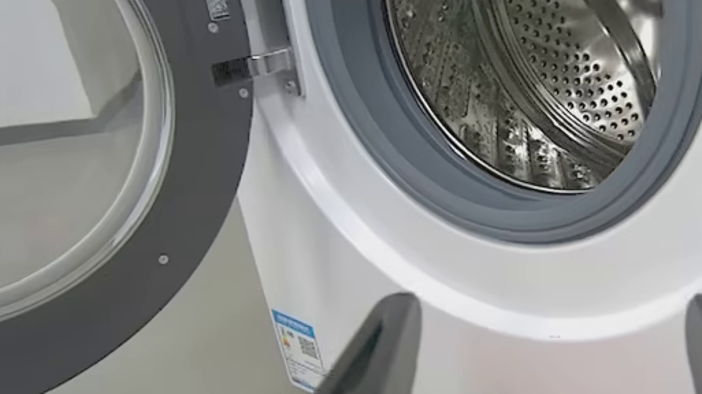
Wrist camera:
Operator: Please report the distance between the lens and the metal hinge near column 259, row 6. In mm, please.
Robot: The camera is 561 millimeters from the metal hinge near column 259, row 6.
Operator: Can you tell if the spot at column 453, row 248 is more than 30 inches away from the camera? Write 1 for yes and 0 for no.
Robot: 0
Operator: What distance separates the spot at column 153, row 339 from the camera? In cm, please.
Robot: Approximately 99.2 centimeters.
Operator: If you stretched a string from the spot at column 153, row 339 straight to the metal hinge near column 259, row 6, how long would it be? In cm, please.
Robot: Somewhere around 58.0 centimeters.
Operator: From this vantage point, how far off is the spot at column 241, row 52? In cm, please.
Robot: I'd say 56.2 centimeters.
